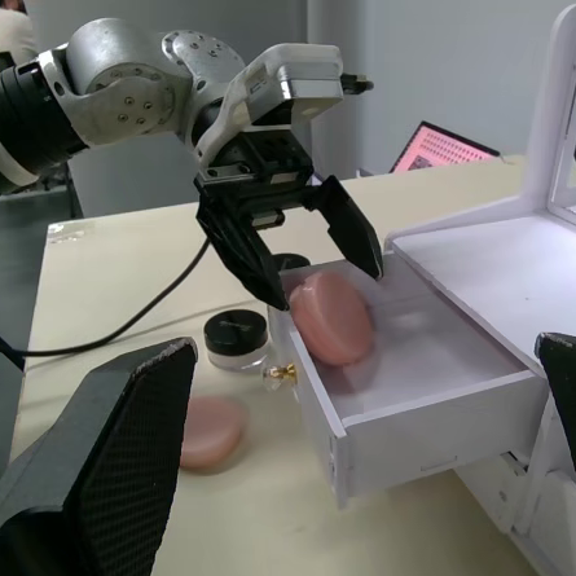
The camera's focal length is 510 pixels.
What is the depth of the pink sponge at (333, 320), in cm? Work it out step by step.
True span ≈ 5.4 cm
Opposite edges: (311, 275), (353, 361)
Span in the image = sqrt((353 - 311)^2 + (361 - 275)^2) = 96 px
Distance = focal length * true span / span in the image = 510 * 5.4 / 96 = 28.7 cm
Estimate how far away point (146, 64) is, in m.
0.283
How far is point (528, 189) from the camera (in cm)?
36.8
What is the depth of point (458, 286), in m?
0.285
